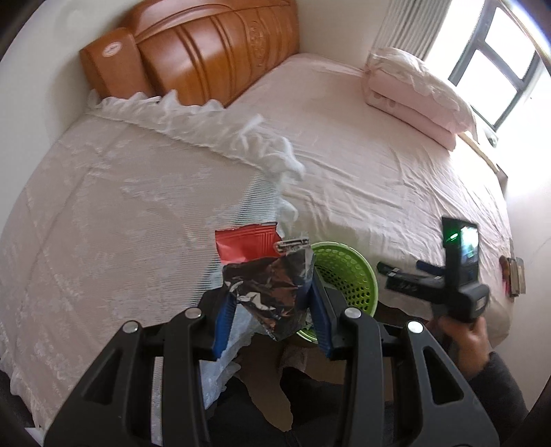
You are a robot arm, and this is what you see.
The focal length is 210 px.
The distance of the surface at column 143, row 80 from the wooden headboard near column 214, row 55 is about 303 mm.
Measured point to point, the pink bed near column 379, row 165 and the surface at column 217, row 150 are 697 mm apart.
The estimated depth of the pink bed near column 379, row 165 from the camera is 749 mm.
Seen from the camera, the surface at column 230, row 194 lies at a depth of 258 mm.
Of the two, the wooden headboard near column 214, row 55 and the surface at column 139, row 100, the farther is the wooden headboard near column 214, row 55.
From the viewpoint of this photo, the surface at column 234, row 249 is 101 mm away.
